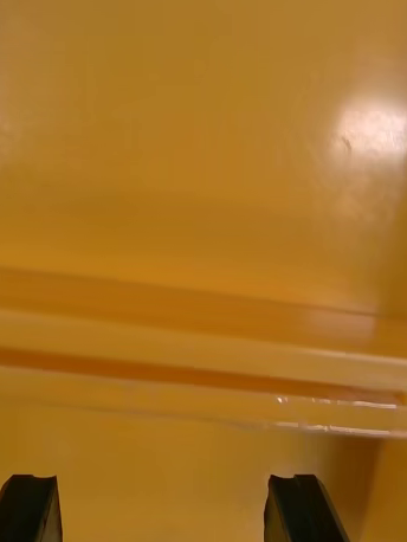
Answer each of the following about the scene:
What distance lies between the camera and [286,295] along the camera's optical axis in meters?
0.263

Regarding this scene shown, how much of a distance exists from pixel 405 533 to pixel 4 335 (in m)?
0.237

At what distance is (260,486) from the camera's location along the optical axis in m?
0.280

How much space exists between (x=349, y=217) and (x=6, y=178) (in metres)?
0.183

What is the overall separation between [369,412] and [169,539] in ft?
0.494

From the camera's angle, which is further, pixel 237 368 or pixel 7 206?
pixel 7 206

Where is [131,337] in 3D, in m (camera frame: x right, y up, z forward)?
(-0.029, -0.027, 0.187)

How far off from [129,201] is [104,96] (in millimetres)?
54

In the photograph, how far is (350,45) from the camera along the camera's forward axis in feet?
0.804

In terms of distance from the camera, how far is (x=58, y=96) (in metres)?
0.226

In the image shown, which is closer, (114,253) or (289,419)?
(289,419)

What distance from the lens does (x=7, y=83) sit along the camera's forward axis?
221 millimetres

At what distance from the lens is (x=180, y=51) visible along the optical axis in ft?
0.761

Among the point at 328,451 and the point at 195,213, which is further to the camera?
the point at 328,451

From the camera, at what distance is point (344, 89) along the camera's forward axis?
0.248 meters

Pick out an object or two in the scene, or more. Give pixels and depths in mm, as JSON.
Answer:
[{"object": "orange bin", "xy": [175, 121], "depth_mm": 237}]

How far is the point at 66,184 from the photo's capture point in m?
0.234

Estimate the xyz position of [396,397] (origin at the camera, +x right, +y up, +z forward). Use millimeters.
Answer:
(84, -55, 211)
